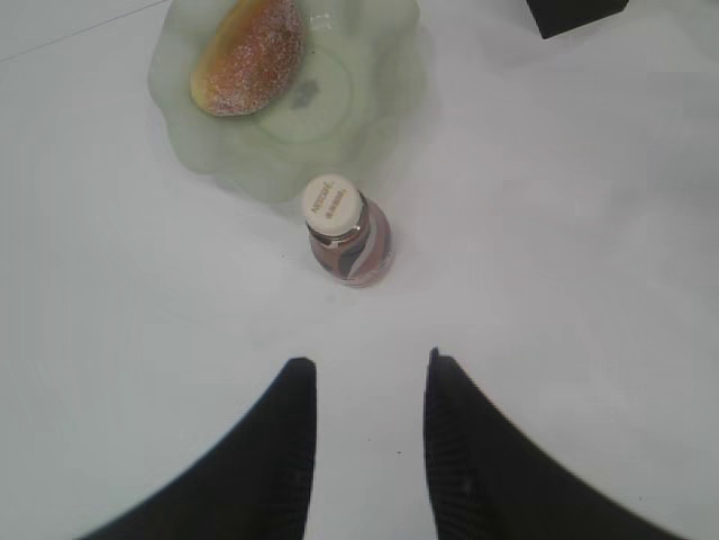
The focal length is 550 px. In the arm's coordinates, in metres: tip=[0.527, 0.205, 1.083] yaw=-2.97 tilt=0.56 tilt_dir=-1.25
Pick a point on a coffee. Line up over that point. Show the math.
Coffee: at (349, 232)
Spot straight below the gripper: (403, 365)
Offset right in the image ≈ -0.025 m
Offset up in the image ≈ 0.075 m
Image right, in the arm's axes = (cos(yaw), sin(yaw)) = (cos(-2.97), sin(-2.97)) = (-0.985, -0.171)
Image up, in the arm's axes = (-sin(yaw), cos(yaw)) = (0.171, -0.985)
Move = offset right * image right + offset up * image up = -0.025 * (-0.985, -0.171) + 0.075 * (0.171, -0.985) = (0.037, -0.070) m
New position = tip + move = (0.527, 0.205) + (0.037, -0.070) = (0.564, 0.135) m
Length of the move = sqrt(0.037^2 + (-0.070)^2) = 0.079 m
Lined up to begin with (within 0.02 m)? 0.079 >= 0.02, so no
